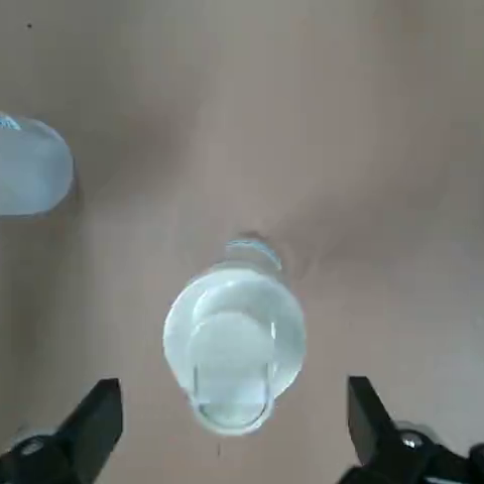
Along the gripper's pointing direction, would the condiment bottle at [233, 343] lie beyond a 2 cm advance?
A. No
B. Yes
A
